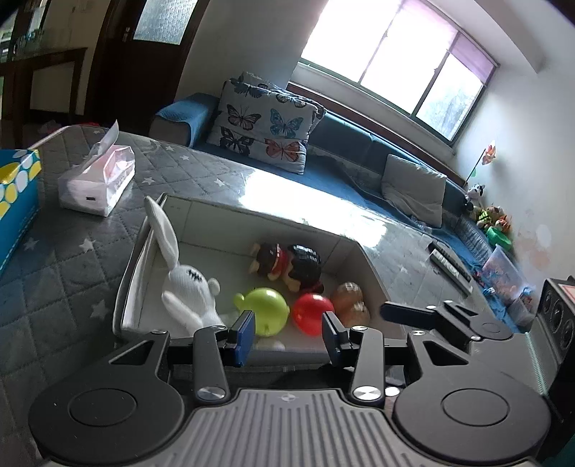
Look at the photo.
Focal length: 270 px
the surface at (138,112) z-depth	1.7 metres
the surface at (156,184) depth (from camera)	0.4 metres
distance from camera to the surface at (498,238)	1.7 metres
estimated depth of the surface at (288,207)	0.5 metres
the surface at (394,62) depth from viewpoint	2.1 metres
the surface at (450,98) vs the surface at (125,66) farther	the surface at (450,98)
straight-line distance the surface at (156,184) to the surface at (125,66)	2.1 metres
